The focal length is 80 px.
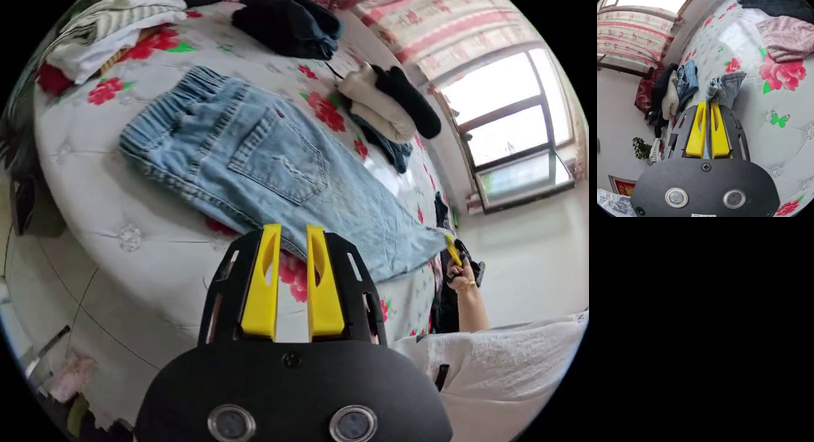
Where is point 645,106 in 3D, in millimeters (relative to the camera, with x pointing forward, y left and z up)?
(1296, 1140, 35)

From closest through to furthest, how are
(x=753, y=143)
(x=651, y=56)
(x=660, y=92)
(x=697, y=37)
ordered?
1. (x=753, y=143)
2. (x=660, y=92)
3. (x=697, y=37)
4. (x=651, y=56)

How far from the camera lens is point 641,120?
1.554m

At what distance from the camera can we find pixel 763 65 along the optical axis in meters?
0.203

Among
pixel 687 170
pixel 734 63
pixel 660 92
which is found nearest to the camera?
pixel 687 170

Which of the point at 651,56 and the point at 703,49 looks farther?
the point at 651,56

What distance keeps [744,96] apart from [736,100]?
1.29 inches

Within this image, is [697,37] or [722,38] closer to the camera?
[722,38]

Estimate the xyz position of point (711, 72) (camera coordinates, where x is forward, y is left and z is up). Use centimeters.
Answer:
(42.1, -3.4, 19.6)

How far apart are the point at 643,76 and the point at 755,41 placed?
1939mm

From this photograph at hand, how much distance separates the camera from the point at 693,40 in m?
0.941

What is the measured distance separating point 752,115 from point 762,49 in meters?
0.242

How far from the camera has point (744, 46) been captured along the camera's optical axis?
267mm

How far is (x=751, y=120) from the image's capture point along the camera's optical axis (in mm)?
217

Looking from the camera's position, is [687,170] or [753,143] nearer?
[687,170]

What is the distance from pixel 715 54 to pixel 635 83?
7.682ft

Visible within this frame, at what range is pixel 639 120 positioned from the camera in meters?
1.524

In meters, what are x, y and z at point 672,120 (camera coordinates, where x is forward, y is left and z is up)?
(0.820, 0.352, -0.128)

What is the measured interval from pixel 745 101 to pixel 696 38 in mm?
1122

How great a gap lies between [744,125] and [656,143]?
3.920ft

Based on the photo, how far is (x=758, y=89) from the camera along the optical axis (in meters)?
0.214

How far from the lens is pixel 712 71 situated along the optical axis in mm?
420

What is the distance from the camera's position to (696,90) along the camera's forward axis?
0.508 m
